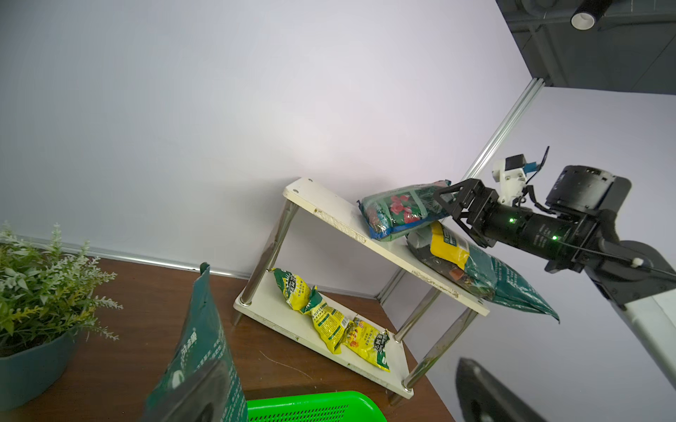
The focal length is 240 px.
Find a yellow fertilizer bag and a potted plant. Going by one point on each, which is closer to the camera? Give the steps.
Yellow fertilizer bag: at (332, 323), depth ≈ 60.0 cm
Potted plant: at (67, 285), depth ≈ 28.9 cm
Compare the depths: 28.9 < 60.0
Closer to the camera: potted plant
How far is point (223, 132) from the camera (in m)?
0.53
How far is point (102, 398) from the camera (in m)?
0.35
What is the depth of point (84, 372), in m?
0.36
